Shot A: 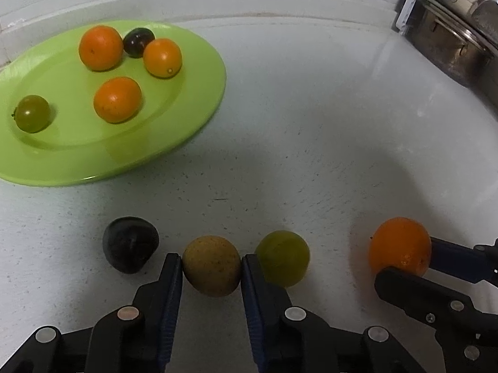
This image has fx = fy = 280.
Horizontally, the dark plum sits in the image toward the left.
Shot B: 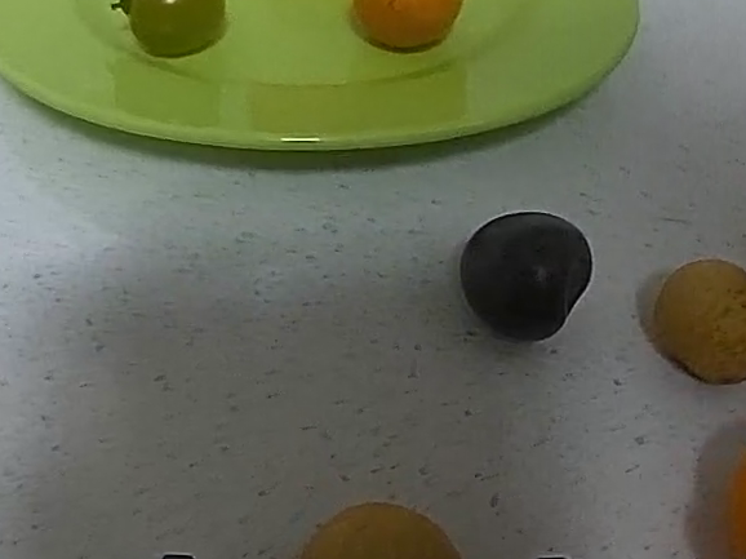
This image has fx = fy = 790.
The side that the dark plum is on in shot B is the right.
